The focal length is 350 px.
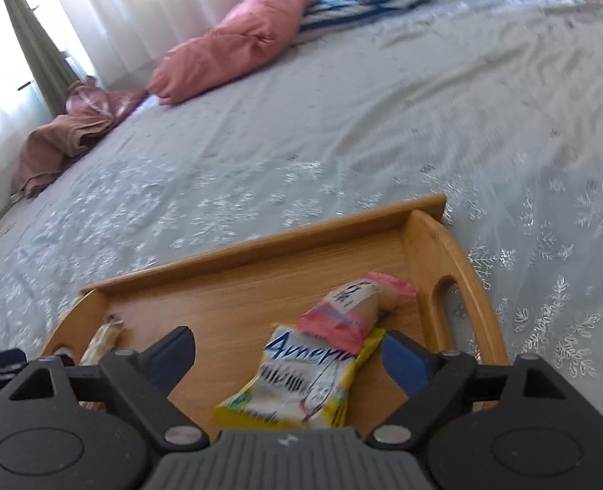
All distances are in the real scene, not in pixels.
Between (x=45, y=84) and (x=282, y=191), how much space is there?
63.11 inches

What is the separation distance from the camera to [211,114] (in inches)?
28.47

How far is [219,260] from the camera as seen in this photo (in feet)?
0.983

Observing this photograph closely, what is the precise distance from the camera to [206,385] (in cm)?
22.5

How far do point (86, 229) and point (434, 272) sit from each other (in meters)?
0.523

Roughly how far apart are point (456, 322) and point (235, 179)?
1.061ft

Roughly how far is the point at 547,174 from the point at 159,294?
36.4 centimetres

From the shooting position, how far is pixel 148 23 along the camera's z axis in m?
1.268

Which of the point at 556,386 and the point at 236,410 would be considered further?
the point at 236,410

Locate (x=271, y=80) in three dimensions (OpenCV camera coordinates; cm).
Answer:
(-6.5, -37.1, 74.9)

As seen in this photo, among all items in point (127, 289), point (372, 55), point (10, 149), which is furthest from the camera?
point (10, 149)

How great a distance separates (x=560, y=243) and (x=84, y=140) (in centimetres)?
132.9

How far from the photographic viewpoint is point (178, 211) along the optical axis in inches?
16.90

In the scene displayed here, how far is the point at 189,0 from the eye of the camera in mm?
1211

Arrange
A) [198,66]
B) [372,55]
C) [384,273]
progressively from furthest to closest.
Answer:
1. [198,66]
2. [372,55]
3. [384,273]

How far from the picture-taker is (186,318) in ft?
0.913

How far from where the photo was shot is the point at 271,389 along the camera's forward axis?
18.4 cm

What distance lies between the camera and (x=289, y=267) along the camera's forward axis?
279 mm

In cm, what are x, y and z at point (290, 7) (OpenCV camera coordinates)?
(-2.7, -71.4, 90.7)

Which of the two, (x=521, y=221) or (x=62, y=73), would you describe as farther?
(x=62, y=73)

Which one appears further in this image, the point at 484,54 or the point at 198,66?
the point at 198,66

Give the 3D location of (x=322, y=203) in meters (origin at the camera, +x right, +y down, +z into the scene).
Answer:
(0.019, -0.039, 0.335)

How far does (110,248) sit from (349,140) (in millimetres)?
334
